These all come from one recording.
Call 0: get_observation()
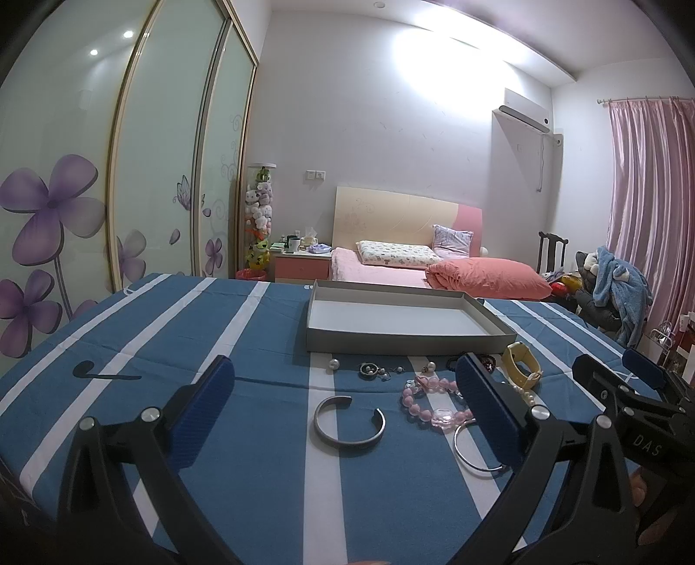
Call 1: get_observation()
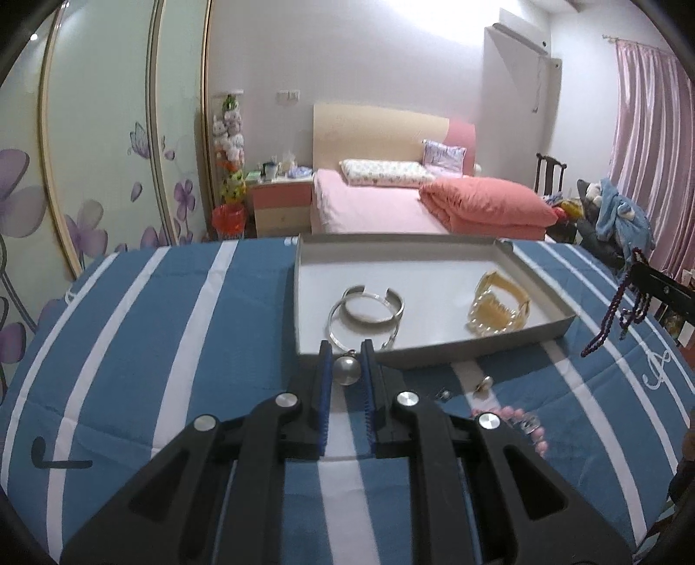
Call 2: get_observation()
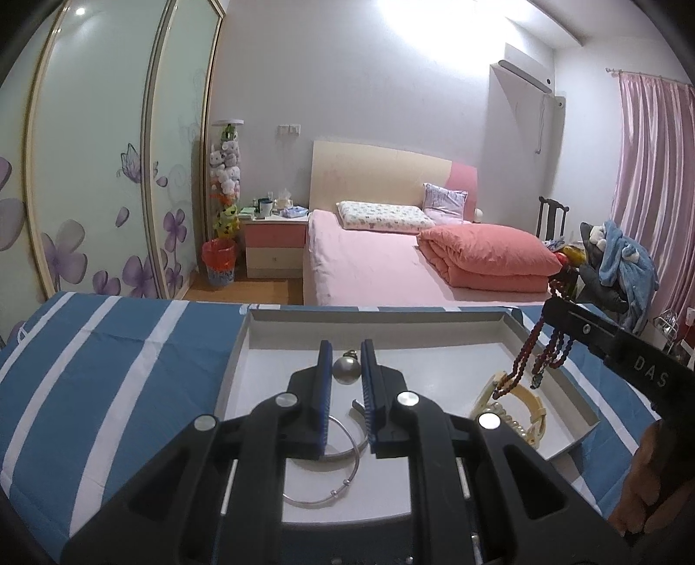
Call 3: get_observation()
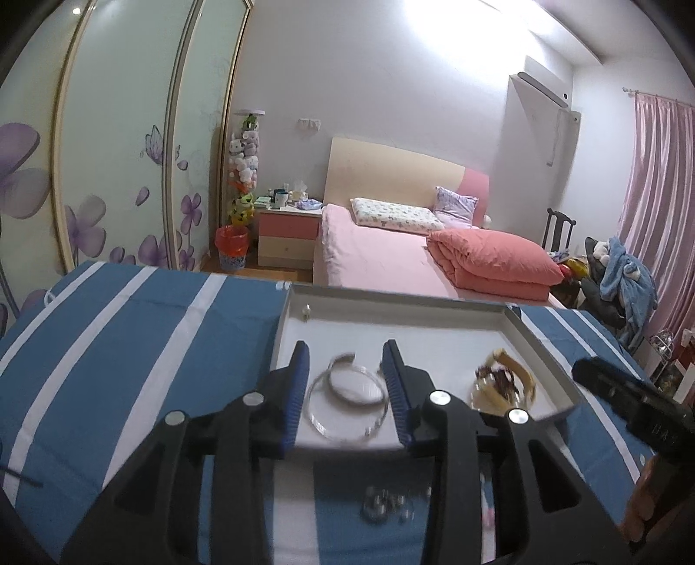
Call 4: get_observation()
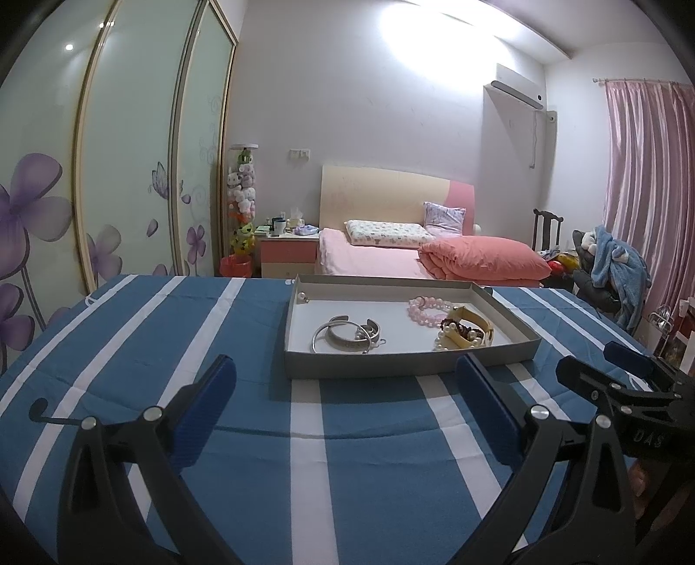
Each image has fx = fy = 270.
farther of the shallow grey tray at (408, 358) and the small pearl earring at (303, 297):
small pearl earring
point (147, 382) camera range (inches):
8.1
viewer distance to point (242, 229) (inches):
78.3
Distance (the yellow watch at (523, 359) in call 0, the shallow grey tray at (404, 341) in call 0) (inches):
7.7
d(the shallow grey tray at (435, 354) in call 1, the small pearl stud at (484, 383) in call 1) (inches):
2.2
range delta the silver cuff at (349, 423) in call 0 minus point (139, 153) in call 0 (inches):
-21.0
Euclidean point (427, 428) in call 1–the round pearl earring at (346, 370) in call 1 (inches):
2.3
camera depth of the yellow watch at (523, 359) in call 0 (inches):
12.9
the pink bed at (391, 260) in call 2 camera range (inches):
52.7
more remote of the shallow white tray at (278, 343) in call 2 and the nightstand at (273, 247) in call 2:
nightstand
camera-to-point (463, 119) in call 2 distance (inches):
74.1
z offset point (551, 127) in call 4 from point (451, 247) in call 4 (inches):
29.4
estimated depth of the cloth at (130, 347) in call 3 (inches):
8.2
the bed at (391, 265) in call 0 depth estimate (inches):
78.4
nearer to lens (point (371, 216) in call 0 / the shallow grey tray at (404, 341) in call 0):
shallow grey tray at (404, 341) in call 0
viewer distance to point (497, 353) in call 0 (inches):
14.2
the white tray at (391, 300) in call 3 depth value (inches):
13.3
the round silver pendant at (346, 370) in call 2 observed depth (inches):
4.7
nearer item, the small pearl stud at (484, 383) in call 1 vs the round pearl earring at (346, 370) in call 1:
round pearl earring
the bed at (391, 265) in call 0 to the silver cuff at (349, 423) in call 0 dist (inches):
71.5
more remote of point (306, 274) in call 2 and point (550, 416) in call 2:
point (306, 274) in call 2
